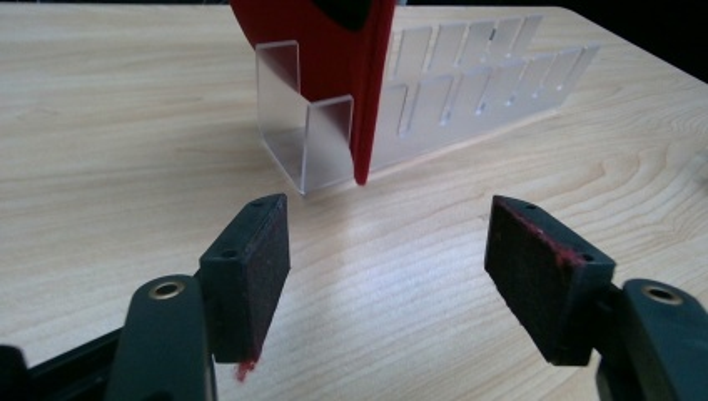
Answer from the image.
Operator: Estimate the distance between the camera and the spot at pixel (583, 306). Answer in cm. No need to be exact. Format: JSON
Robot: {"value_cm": 7}
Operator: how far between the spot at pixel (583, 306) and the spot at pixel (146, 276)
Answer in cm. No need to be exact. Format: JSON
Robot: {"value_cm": 21}
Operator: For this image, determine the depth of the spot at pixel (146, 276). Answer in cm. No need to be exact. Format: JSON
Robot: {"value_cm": 20}
